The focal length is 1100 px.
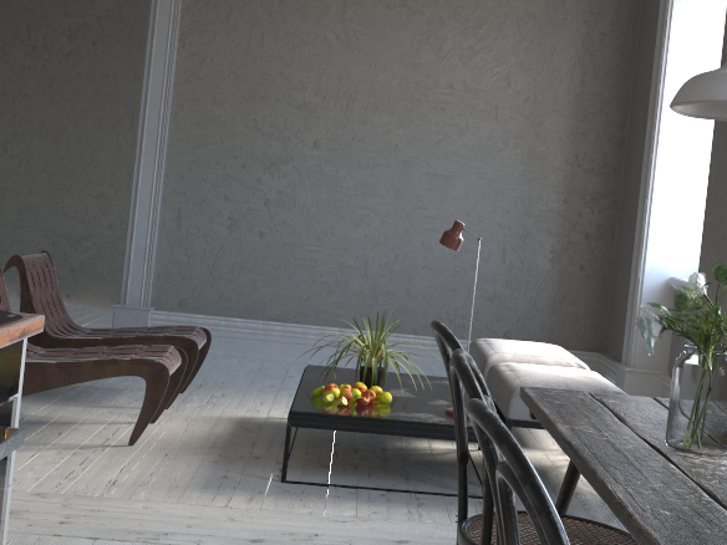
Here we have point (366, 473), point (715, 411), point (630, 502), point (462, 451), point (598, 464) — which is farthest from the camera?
point (366, 473)

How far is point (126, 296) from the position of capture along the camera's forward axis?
7.64m

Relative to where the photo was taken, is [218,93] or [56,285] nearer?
[56,285]

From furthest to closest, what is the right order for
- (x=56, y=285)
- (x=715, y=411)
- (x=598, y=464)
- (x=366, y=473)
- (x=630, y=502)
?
(x=56, y=285)
(x=366, y=473)
(x=715, y=411)
(x=598, y=464)
(x=630, y=502)

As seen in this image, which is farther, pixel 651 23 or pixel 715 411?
pixel 651 23

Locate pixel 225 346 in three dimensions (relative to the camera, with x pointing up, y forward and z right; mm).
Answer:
(-500, 7670, -928)

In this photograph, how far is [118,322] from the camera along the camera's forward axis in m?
7.62

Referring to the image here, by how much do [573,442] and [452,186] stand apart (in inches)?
217

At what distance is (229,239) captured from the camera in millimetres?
7642

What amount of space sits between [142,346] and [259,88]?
8.92 feet

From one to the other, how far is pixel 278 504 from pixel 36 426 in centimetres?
151

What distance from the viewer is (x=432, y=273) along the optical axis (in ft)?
25.1

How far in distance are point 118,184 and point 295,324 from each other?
3.08 m

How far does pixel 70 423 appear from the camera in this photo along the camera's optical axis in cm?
530

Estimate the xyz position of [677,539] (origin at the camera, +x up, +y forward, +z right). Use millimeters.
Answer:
(-381, 1556, 448)

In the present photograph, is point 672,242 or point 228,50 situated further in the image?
point 228,50

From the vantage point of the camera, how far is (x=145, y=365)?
16.2 feet

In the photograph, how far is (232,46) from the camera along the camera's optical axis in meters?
7.56

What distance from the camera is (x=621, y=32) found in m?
7.55

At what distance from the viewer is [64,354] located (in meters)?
5.30

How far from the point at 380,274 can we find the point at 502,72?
1638mm

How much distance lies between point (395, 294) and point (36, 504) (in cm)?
397

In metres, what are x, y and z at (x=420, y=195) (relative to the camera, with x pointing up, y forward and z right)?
(0.53, 7.62, 0.39)
